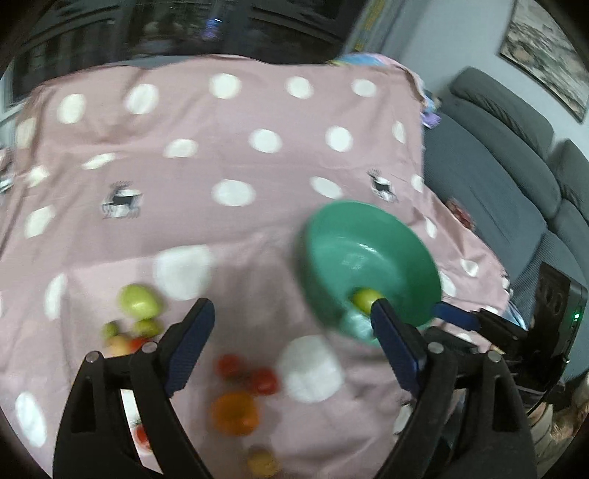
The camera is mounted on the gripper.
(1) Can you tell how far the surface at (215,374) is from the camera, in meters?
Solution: 0.189 meters or so.
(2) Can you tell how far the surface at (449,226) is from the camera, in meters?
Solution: 0.575 meters or so.
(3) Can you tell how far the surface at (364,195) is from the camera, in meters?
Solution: 0.524 meters or so.
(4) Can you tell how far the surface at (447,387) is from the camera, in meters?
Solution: 0.047 meters or so.
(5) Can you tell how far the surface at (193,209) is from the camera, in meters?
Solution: 0.324 meters or so.
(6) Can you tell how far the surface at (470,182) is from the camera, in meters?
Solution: 0.581 meters or so.
